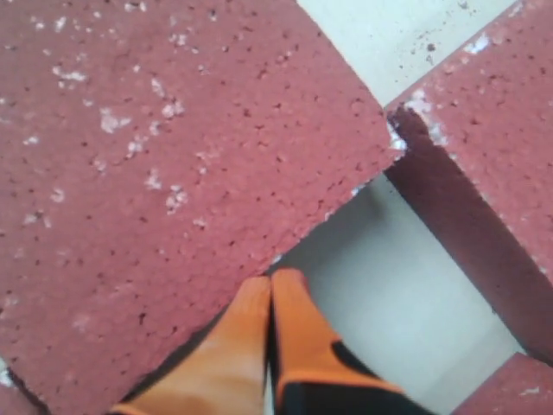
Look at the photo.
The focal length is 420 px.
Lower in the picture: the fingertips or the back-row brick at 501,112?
the fingertips

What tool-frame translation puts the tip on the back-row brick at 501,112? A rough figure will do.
7 cm right / 5 cm up / 2 cm forward

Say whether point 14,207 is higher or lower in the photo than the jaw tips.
higher

